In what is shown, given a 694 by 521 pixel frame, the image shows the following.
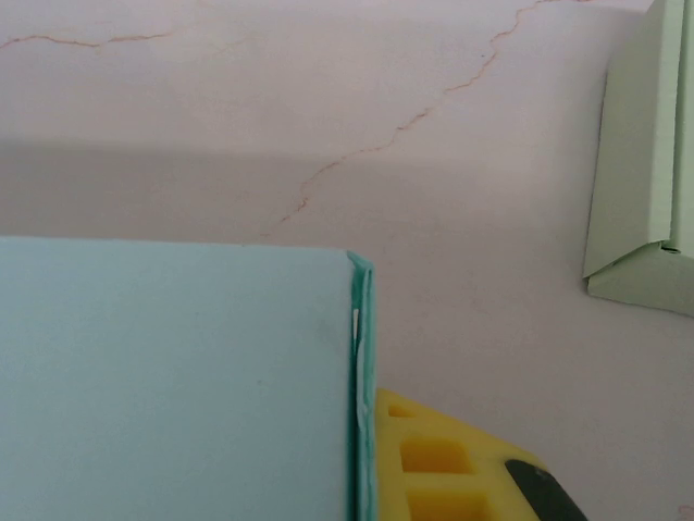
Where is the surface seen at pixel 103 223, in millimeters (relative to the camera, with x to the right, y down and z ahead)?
(-95, -14, 166)

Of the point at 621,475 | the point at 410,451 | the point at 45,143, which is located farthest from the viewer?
the point at 45,143

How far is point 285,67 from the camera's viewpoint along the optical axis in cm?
18.7

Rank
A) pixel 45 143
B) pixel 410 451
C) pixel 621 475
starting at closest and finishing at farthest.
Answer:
pixel 410 451 → pixel 621 475 → pixel 45 143

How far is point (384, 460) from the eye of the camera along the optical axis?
0.208 ft

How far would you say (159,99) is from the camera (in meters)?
0.183

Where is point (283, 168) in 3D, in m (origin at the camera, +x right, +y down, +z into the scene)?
(-0.026, -0.037, 0.172)

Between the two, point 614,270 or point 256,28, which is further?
point 256,28

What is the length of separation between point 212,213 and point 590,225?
14.5 cm

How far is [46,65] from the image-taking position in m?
0.189

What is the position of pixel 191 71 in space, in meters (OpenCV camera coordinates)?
(-0.068, -0.084, 0.187)

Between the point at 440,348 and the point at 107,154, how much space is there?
0.503 ft

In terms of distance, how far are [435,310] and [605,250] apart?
6.0cm

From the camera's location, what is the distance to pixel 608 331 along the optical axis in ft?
0.497

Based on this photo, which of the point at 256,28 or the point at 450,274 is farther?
the point at 256,28

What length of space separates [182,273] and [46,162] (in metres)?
0.161

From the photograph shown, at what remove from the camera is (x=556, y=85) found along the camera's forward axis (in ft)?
0.601

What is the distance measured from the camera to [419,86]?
0.603 feet

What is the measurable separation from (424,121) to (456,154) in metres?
0.020

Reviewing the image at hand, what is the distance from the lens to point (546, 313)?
15.4 centimetres

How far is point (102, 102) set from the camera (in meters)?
0.183

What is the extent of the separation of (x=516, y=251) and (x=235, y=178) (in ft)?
0.370

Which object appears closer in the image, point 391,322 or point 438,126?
point 391,322
